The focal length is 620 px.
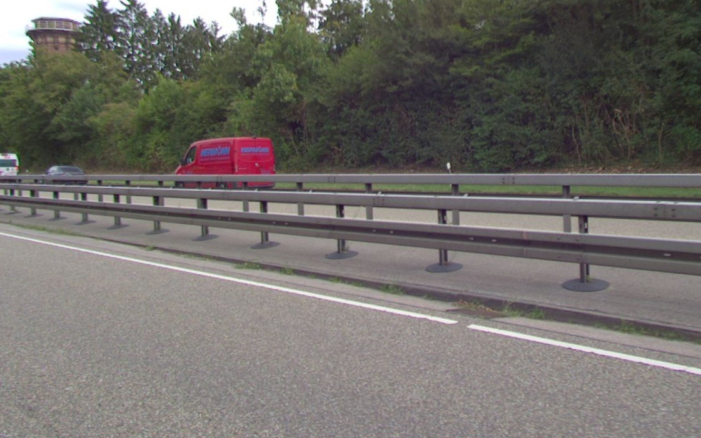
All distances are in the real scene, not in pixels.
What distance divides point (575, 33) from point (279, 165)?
13482mm

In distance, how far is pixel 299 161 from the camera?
23982 millimetres

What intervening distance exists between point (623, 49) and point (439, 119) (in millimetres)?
8814

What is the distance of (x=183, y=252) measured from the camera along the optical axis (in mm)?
11391

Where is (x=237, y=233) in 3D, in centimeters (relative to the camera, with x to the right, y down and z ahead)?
(-225, 26, 1291)

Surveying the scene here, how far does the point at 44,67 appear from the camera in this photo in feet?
236

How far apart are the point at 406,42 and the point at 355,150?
7.08 meters

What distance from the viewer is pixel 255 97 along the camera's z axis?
41.9m

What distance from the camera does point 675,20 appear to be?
73.8 feet

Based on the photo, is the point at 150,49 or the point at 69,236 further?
the point at 150,49

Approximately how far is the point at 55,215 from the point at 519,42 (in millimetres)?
25394

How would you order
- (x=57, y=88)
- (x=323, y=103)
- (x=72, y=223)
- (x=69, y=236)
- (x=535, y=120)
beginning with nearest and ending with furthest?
(x=69, y=236)
(x=72, y=223)
(x=535, y=120)
(x=323, y=103)
(x=57, y=88)

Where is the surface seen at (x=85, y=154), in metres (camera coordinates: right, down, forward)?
(-26.74, -6.58, 65.94)

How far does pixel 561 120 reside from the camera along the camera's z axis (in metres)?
24.3

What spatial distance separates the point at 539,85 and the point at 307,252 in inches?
738

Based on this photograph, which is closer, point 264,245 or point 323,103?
point 264,245

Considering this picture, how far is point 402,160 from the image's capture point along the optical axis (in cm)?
3127

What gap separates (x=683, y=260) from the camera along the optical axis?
5.61m

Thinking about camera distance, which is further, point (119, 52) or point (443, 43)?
point (119, 52)

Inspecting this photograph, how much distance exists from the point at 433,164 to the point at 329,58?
18216mm

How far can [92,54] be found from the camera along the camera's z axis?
7415 centimetres

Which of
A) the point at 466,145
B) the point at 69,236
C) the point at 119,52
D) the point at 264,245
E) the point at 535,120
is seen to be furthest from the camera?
the point at 119,52

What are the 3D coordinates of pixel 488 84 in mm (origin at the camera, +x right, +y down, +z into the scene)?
(6441, -6083, 28158)
